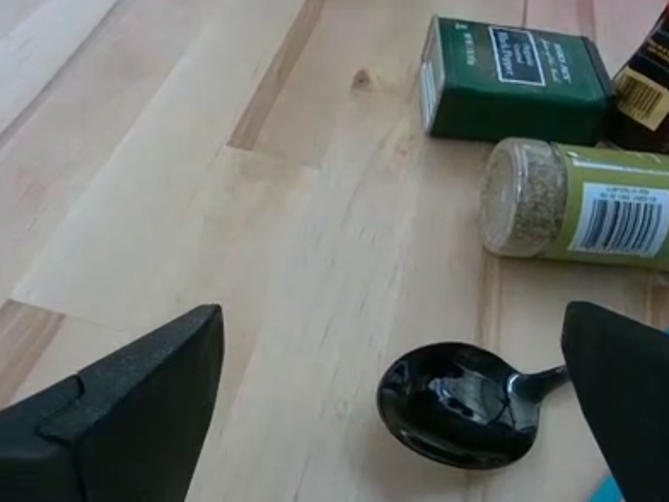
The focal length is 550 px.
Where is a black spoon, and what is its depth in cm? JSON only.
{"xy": [459, 408], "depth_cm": 15.8}
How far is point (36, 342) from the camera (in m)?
0.18
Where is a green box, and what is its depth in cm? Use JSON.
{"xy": [511, 74], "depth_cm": 24.7}
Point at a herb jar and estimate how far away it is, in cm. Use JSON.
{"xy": [613, 212], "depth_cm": 19.4}
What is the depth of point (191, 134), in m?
0.25
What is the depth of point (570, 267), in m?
0.22
